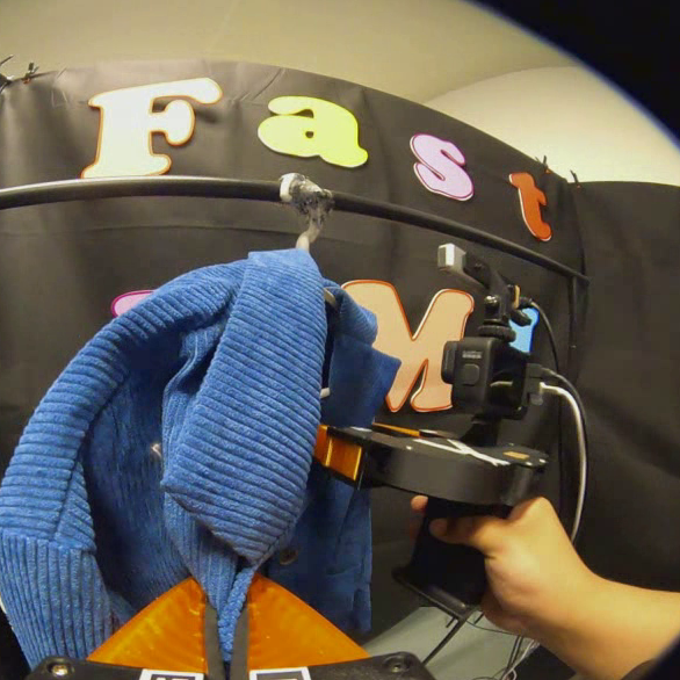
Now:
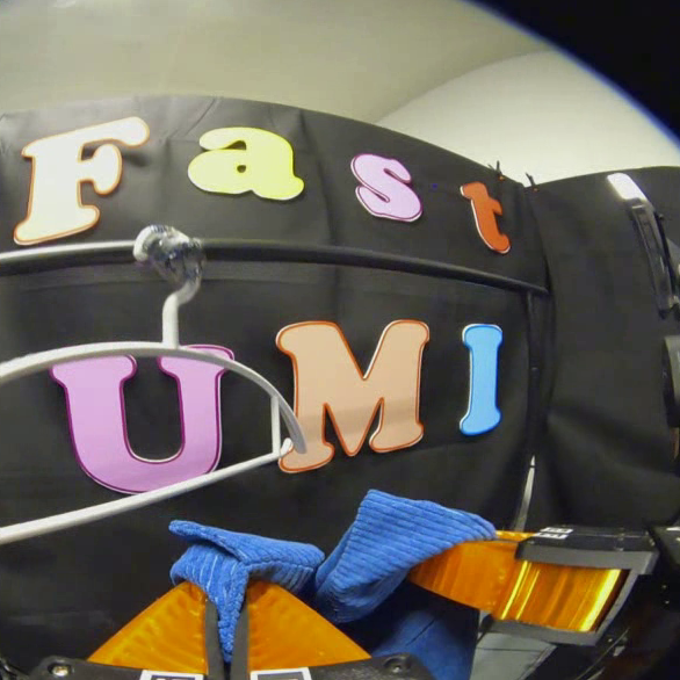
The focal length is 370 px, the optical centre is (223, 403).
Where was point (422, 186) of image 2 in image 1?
[475, 169]
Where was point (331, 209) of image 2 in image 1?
[391, 180]
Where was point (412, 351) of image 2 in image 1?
[457, 319]
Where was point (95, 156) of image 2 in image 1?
[167, 110]
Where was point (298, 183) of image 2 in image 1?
[363, 154]
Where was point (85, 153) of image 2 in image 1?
[156, 107]
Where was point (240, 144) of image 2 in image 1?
[308, 112]
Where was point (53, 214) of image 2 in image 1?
[124, 159]
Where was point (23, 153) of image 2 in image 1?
[90, 103]
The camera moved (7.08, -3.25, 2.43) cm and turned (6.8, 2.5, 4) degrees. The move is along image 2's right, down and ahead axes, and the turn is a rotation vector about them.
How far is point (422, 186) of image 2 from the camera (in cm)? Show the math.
In image 1: (475, 169)
Lens distortion: too large to triangulate
Depth by eye ≈ 67.6 cm
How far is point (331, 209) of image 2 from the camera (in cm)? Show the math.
In image 1: (391, 180)
Lens distortion: too large to triangulate
Depth by eye ≈ 63.3 cm
